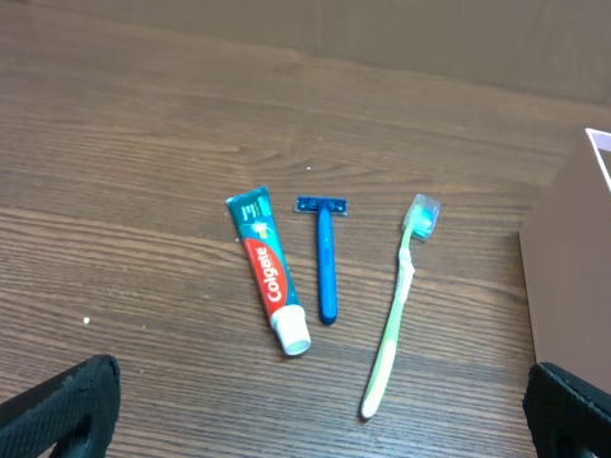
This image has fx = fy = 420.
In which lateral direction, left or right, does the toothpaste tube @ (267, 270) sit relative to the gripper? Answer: I'd say left.
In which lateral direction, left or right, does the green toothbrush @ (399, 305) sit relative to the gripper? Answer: I'd say right.
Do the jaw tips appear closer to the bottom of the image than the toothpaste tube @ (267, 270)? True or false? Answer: True.
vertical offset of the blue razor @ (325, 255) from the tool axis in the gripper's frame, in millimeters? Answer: It's 73mm down in the gripper's frame.
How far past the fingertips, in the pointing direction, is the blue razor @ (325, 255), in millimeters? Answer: Approximately 185mm.
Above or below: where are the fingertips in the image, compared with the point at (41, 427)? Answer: The fingertips appear above the point at (41, 427) in the image.
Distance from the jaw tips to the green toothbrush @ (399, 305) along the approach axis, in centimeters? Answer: I'd say 15.8cm.
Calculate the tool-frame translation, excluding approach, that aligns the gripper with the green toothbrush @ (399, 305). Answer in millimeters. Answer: It's 50mm to the right and 97mm down.
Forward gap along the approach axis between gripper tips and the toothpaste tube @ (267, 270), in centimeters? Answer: It's 15.5cm.
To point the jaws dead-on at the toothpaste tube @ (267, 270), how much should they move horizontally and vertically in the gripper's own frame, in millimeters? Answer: Go 37mm to the left and 67mm down.
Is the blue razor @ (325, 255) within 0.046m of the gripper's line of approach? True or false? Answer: false
